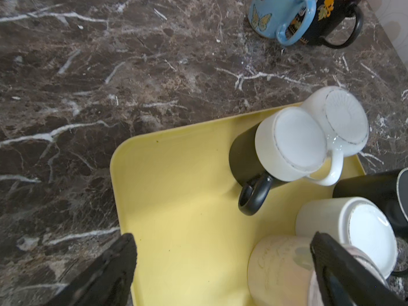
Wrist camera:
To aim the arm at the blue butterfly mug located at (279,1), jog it 9.6 cm right and 12.9 cm up.
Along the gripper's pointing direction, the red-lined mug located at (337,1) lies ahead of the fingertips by 34.1 cm.
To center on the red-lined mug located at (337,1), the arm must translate right.
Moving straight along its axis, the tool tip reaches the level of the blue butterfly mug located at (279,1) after 32.0 cm.
